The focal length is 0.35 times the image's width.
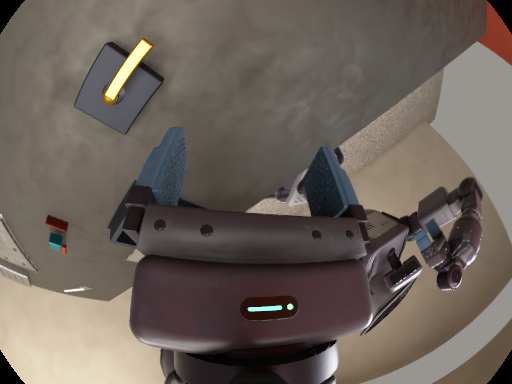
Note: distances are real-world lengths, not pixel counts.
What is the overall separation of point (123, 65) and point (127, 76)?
0.015 meters

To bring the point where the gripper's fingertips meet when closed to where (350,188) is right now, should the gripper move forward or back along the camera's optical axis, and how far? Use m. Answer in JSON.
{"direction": "back", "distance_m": 0.029}

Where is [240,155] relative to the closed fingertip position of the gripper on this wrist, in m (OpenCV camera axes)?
(-0.026, -0.043, 0.215)

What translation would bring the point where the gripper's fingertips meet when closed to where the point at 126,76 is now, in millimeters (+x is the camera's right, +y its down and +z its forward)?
(-140, -101, 7)

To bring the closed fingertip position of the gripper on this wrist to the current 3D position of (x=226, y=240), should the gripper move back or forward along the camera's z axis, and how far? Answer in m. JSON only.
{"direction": "back", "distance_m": 0.067}

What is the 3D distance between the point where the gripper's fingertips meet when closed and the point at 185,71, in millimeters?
170

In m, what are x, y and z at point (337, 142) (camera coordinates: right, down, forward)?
(0.199, -0.121, 0.402)

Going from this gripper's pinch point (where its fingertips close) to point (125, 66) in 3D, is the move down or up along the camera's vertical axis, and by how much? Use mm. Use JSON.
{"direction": "up", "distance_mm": 109}

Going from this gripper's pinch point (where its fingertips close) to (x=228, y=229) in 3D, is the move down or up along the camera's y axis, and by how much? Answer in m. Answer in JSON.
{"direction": "down", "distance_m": 0.040}

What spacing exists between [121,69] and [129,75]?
0.013 m

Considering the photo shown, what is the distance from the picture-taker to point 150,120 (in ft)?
0.735

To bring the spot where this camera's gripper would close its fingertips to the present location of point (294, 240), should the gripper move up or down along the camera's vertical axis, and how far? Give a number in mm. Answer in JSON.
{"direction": "down", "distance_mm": 45}

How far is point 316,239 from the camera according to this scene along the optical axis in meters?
0.068

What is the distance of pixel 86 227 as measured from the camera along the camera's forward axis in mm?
331

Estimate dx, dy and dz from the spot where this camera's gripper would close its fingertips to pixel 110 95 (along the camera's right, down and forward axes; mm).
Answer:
(-166, -86, 13)

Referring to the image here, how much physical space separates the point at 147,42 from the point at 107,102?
8.8 cm

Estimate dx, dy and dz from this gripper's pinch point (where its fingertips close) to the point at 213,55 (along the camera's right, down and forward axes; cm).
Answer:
(-5.2, -15.1, 5.6)

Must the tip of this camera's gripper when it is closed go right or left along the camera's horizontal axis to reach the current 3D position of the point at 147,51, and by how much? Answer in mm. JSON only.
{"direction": "left", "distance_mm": 111}

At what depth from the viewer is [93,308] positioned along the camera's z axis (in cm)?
125.0

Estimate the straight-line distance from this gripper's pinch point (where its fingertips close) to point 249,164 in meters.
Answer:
0.245
